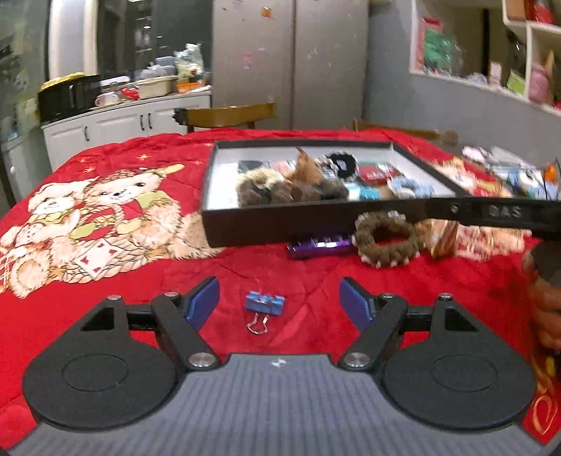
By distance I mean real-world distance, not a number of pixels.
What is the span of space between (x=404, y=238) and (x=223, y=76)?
132.1 centimetres

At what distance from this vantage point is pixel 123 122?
1.48 meters

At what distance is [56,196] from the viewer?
1.050 ft

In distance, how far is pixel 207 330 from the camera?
6.44 inches

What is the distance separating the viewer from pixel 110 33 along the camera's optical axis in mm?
1424

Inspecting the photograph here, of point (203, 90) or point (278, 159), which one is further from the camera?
point (203, 90)

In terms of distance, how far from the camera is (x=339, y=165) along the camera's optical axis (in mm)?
352

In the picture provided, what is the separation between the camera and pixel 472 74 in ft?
3.02

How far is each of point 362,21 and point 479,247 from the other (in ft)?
5.22

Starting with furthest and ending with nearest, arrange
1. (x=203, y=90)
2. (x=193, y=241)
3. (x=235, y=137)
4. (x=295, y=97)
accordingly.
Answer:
(x=203, y=90) → (x=295, y=97) → (x=235, y=137) → (x=193, y=241)

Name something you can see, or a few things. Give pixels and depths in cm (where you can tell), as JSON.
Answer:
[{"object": "brown scrunchie", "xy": [385, 238]}, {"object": "purple tube", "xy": [319, 247], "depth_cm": 23.1}, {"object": "blue binder clip", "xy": [263, 304], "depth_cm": 17.8}]

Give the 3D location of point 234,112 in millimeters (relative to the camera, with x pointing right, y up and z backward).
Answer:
(-207, 478, -1077)

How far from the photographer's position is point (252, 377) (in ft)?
0.18

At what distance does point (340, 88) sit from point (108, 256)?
5.087 feet

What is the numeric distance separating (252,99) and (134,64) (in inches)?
49.68

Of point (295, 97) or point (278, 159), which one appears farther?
point (295, 97)

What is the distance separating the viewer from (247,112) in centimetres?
107.7

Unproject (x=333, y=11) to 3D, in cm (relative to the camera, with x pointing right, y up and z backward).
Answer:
(30.2, 120.5, -113.9)
